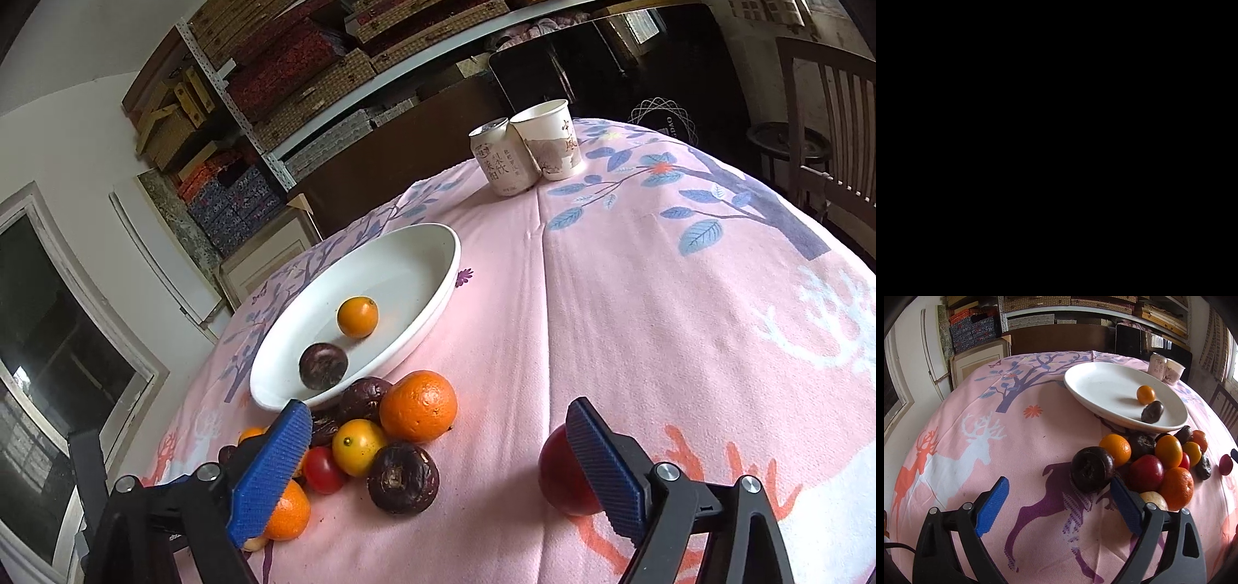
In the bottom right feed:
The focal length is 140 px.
- How far from the dark round fruit located at (1092,470) is pixel (979,481)? Use m. Just the number.
= 0.126
- Find the distance between the dark purple fruit located at (1152,411) and the can located at (1157,366). Use m. Just the number.
= 0.302
- Which of the two, the pink deer-print tablecloth located at (1016,440) or the white plate located at (1083,385), is further from the camera?
= white plate
- Compute the depth of the can located at (1157,366) in camera coordinates. Use m. Just the number.
= 0.298
- Work out how far pixel (1063,499) is from the white plate located at (1083,385). Use m. Just the number.
= 0.219
- delta depth pixel (1109,351) vs the dark round fruit located at (1092,470)? Use m. Just the number.
= 0.788
